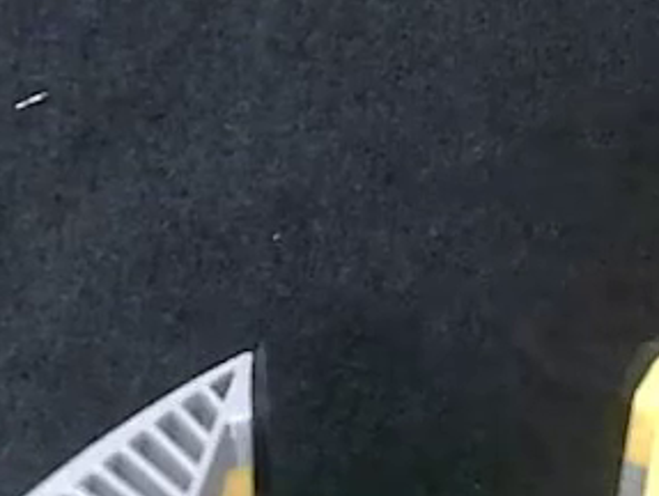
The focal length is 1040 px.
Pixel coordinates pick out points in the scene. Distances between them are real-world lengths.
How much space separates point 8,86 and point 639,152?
0.312 ft

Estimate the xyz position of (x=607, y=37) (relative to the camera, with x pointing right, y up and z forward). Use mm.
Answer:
(44, 33, 164)

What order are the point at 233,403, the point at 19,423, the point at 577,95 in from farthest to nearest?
the point at 577,95, the point at 19,423, the point at 233,403

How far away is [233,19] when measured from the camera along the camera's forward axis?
0.154m

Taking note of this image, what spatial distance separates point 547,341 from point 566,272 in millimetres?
11

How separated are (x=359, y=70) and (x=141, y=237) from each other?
4.1 centimetres

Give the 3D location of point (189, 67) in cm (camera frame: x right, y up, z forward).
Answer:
(-2.0, 2.6, 15.2)

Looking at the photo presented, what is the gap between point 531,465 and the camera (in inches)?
6.00

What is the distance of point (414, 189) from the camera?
6.11 inches

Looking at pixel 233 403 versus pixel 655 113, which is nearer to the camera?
pixel 233 403

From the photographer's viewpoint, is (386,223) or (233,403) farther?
(386,223)

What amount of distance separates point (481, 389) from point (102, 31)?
76mm

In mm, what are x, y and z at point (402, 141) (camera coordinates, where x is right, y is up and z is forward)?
(11, 16, 156)

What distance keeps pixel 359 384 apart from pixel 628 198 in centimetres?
5.1

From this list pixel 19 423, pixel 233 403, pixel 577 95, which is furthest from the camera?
pixel 577 95

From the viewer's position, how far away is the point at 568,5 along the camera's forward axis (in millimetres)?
163

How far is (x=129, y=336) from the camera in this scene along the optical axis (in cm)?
14.5

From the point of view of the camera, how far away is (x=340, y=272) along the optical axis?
152 mm

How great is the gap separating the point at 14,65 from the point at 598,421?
99 millimetres

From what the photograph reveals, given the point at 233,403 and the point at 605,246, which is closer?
the point at 233,403

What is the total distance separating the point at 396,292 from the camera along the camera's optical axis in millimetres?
153

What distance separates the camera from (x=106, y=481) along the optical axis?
0.105m

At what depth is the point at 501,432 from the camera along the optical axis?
0.152 metres
